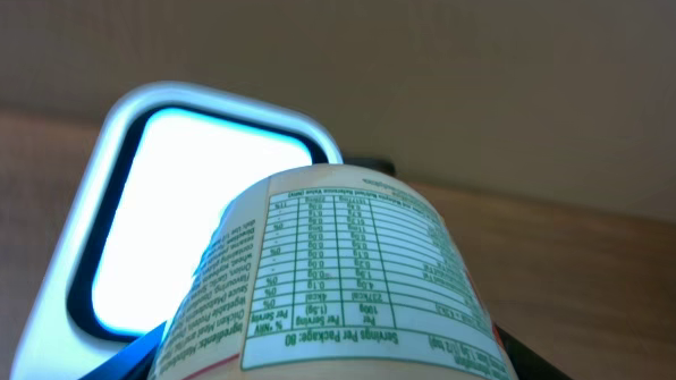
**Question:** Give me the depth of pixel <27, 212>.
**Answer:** 18.3 centimetres.

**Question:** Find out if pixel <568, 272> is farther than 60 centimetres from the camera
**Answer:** No.

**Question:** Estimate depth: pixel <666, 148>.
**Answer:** 29.1 centimetres.

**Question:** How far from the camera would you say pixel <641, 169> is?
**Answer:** 31.2 centimetres.

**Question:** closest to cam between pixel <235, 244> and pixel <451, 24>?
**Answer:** Pixel <235, 244>.

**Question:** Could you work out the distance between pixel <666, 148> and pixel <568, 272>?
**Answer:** 12.4 centimetres.

